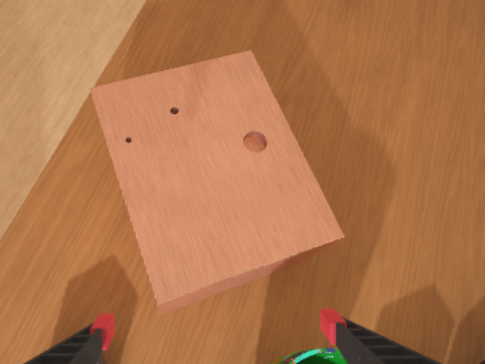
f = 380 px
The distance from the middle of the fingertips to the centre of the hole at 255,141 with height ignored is 5.3 inches.
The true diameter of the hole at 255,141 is 0.7 inches.
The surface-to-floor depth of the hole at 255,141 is 0.3 inches.
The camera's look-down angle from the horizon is 64 deg.
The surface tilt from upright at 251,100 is 90 deg.
